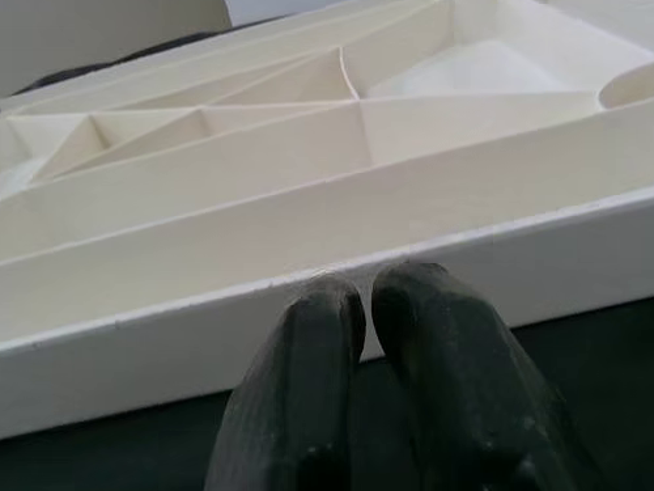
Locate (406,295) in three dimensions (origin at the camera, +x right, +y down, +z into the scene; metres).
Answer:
(0.012, 0.008, 0.082)

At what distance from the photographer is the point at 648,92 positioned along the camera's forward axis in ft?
0.508

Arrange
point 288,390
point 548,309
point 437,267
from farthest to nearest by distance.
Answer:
point 548,309
point 437,267
point 288,390

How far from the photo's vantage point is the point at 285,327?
0.245 ft

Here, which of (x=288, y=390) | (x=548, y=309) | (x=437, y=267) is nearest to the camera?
(x=288, y=390)

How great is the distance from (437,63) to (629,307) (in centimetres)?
17.5

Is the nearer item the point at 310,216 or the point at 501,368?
the point at 501,368

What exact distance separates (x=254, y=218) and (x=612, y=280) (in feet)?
0.292

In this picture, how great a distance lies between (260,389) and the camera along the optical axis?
6.5 cm

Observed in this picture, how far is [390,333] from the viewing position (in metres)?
0.085

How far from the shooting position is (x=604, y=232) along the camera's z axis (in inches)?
4.54

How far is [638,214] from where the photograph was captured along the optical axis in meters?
0.111

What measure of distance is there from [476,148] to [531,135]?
1.4cm

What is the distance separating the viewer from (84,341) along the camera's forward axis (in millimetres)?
127

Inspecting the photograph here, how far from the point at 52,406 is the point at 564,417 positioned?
0.421ft

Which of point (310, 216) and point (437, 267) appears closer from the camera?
point (437, 267)

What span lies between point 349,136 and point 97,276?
0.294ft

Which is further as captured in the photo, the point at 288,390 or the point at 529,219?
the point at 529,219

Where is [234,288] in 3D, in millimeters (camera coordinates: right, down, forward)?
(-21, 10, 119)

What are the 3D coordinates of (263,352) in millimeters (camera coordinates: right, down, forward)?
(-9, 15, 74)

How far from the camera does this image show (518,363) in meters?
0.065

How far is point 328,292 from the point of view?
0.082 meters

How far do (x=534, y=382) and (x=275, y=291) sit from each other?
0.212 feet
